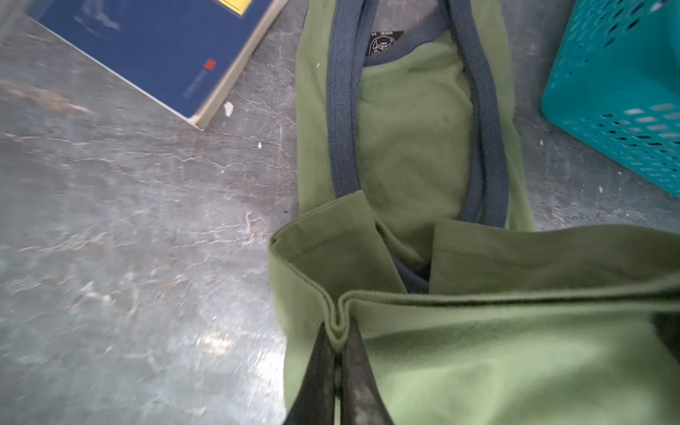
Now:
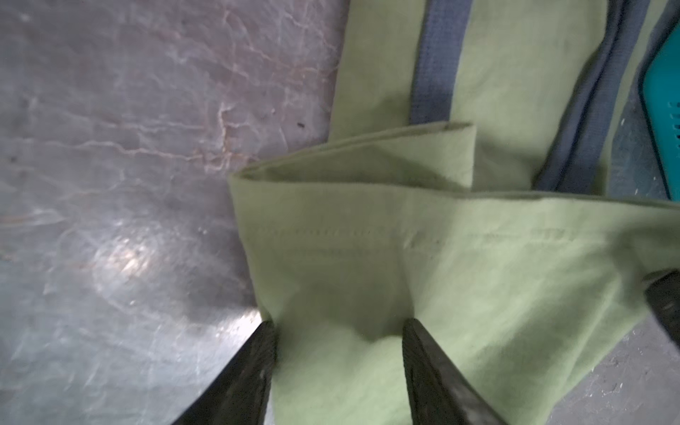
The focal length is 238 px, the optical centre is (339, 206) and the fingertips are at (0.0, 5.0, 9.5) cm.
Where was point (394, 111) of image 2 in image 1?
[325, 193]
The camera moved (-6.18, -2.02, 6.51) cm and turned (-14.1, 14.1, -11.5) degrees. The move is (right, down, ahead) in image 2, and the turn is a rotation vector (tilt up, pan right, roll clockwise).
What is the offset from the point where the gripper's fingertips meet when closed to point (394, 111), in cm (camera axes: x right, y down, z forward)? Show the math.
In image 1: (325, 193)
Lens distortion: small
Corrected for the turn = (325, 193) rotated by (14.1, -14.1, 11.5) degrees = (272, 121)
Parallax in x = 272 - 394 = -122 px
Pixels from centre = 272 - 339 = -67 px
Depth = (focal length × move right - pixels from centre × move ahead) / parallax = (238 × (-6.18) - (-67) × 6.51) / (-122) = (-1470.84 - (-436.17)) / (-122) = -1034.67 / (-122) = 8.5 cm
Right of the camera ≈ 2.0 cm
Down from the camera ≈ -3.1 cm
Offset = (right, down, depth) - fingertips = (2.0, -3.1, 8.5) - (0.0, 5.0, 9.5) = (2.0, -8.1, -1.0) cm
Between the fingers? no
